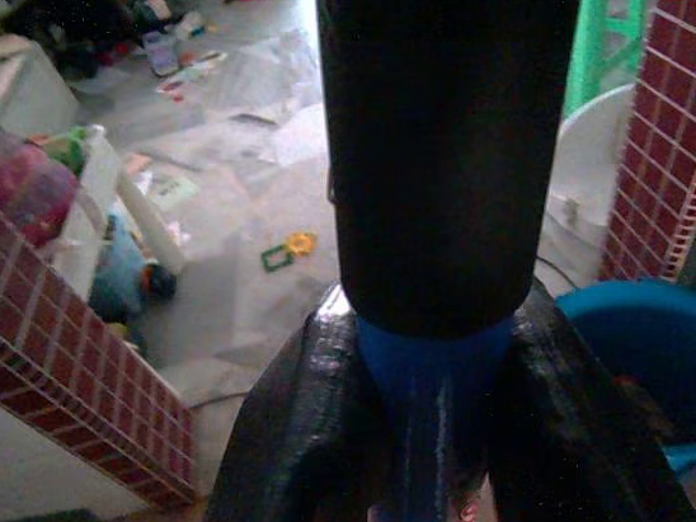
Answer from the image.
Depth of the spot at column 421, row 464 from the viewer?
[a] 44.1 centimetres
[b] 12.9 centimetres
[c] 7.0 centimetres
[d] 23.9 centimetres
[c] 7.0 centimetres

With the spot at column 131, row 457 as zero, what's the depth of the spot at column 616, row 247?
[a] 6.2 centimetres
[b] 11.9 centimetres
[b] 11.9 centimetres

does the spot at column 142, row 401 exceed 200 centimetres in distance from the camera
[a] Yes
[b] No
[b] No

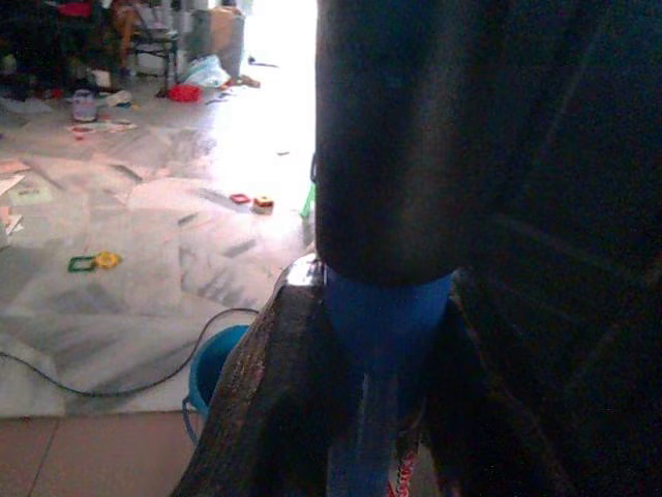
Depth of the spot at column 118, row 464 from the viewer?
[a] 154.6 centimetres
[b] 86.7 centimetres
[b] 86.7 centimetres

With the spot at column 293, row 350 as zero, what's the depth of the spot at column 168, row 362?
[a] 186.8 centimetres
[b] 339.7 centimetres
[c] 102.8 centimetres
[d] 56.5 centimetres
[c] 102.8 centimetres

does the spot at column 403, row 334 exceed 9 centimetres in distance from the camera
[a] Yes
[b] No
[b] No

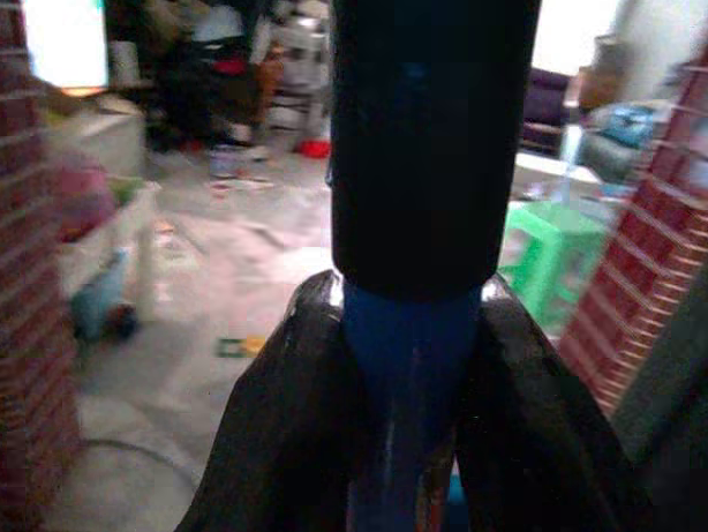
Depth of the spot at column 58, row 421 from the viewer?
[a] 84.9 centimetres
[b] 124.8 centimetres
[a] 84.9 centimetres

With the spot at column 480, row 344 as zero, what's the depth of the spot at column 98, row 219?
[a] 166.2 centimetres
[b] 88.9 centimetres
[b] 88.9 centimetres

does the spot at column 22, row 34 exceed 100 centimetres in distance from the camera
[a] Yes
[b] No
[b] No

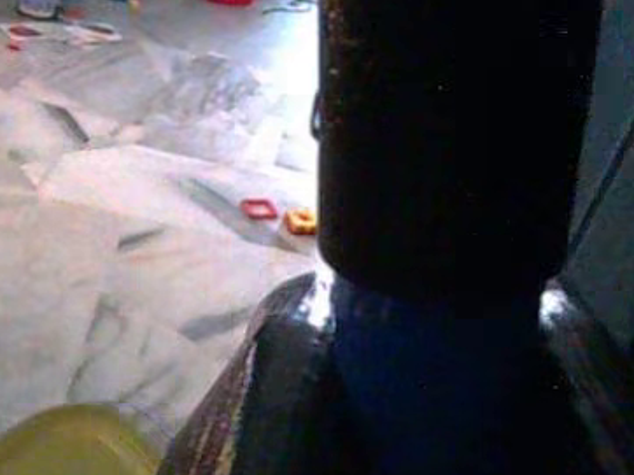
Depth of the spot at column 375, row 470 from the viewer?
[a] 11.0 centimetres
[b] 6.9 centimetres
[b] 6.9 centimetres

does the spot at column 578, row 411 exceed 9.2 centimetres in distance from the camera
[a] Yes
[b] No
[b] No

